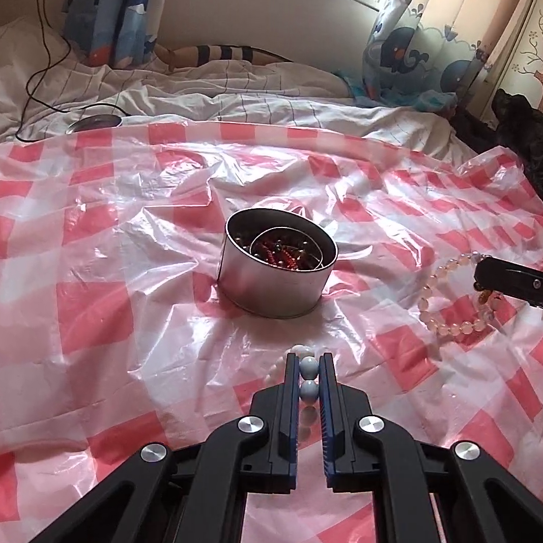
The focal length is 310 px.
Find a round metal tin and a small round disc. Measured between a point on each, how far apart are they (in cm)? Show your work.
Round metal tin: pixel (278, 278), depth ≈ 22.9 cm
Small round disc: pixel (94, 121), depth ≈ 38.6 cm
Difference in the image plane ≈ 42.6 cm
Depth difference = 38.6 - 22.9 = 15.7 cm
Straight-line distance = sqrt(difference in the image plane^2 + depth difference^2) = sqrt(42.6^2 + 15.7^2) = 45.4 cm
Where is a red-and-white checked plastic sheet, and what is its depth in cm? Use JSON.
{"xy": [77, 283], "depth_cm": 18.1}
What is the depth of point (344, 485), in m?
0.067
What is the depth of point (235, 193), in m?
0.342
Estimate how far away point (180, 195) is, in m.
0.303
